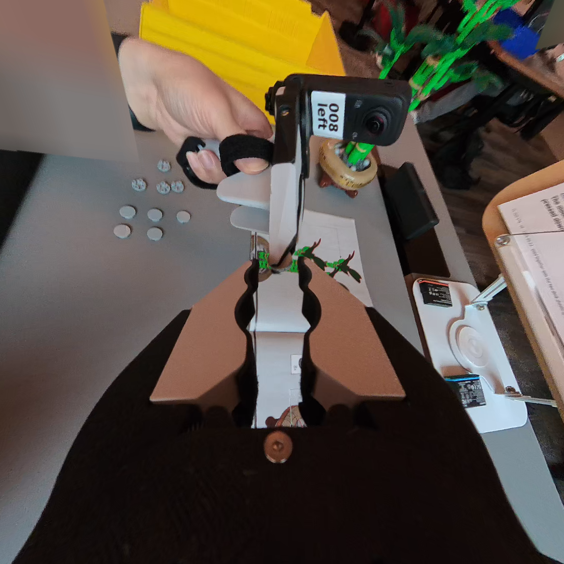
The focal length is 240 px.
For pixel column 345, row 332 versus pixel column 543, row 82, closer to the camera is pixel column 345, row 332.
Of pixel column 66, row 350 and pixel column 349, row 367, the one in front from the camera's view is pixel column 349, row 367.
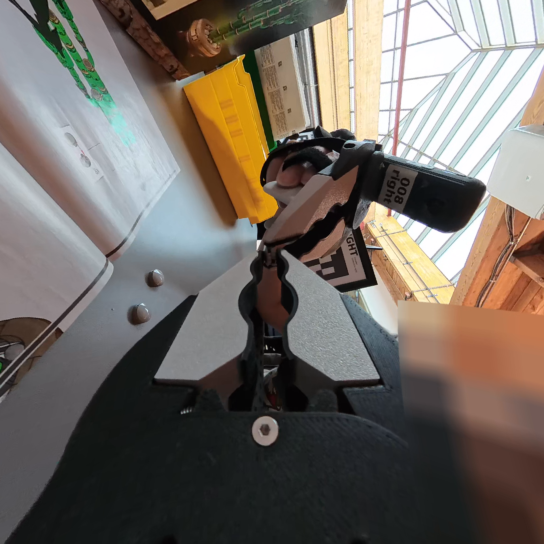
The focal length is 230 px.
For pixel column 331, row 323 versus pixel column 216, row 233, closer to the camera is pixel column 331, row 323.
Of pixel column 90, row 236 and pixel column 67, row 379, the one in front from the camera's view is pixel column 67, row 379.
